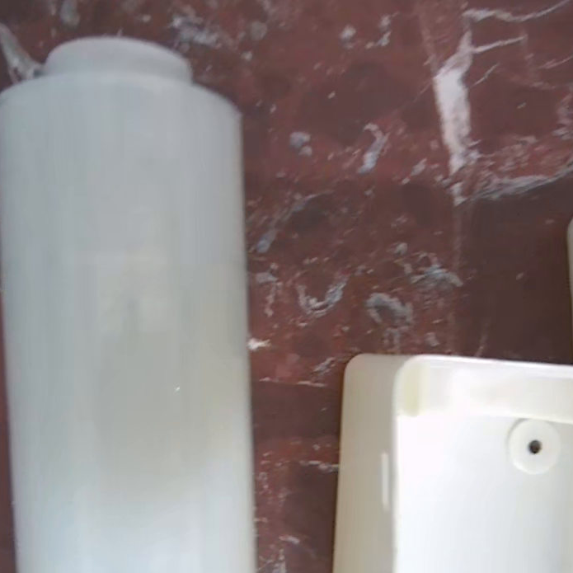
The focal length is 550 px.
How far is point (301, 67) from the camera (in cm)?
19.1
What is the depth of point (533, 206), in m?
0.199
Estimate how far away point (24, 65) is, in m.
0.184
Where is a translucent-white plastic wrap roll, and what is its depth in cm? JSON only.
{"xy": [119, 147], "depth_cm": 12.8}
